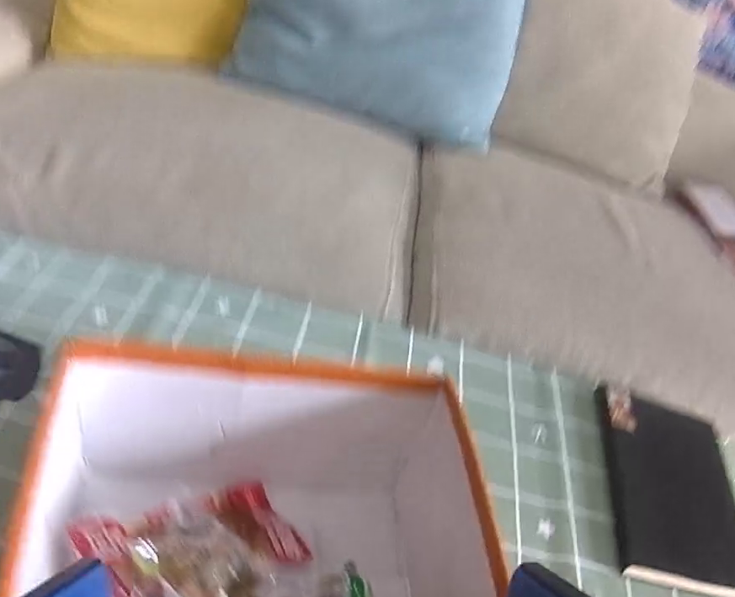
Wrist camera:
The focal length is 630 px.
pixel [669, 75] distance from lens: 1.01 meters
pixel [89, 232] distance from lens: 0.60 meters
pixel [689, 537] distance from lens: 0.44 meters
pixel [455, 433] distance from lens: 0.33 meters
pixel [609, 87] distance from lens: 1.00 meters
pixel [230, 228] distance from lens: 0.64 meters
